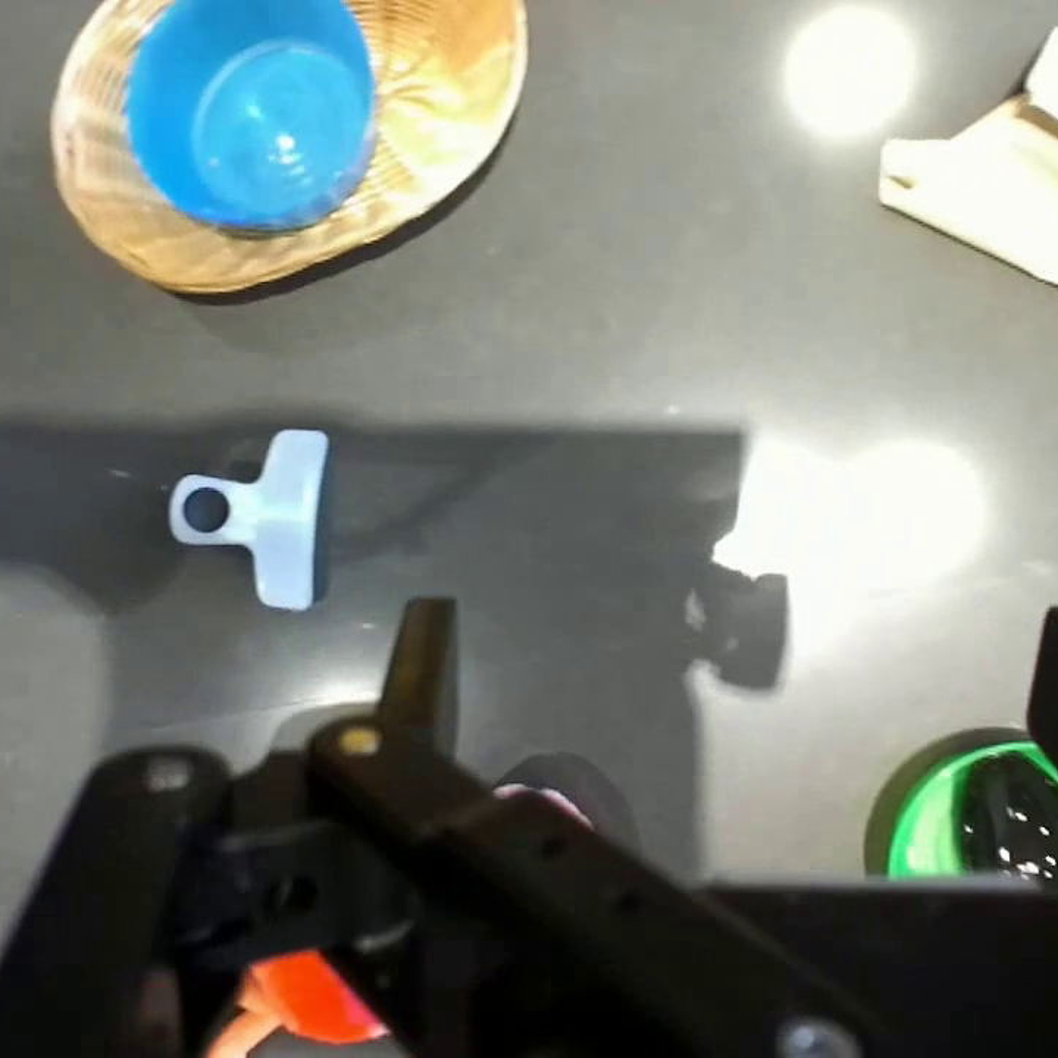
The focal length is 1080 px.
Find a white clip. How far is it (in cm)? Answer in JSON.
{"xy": [279, 516], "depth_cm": 52.8}
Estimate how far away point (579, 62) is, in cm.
52.8
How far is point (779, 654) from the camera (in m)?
0.524
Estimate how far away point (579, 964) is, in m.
0.079
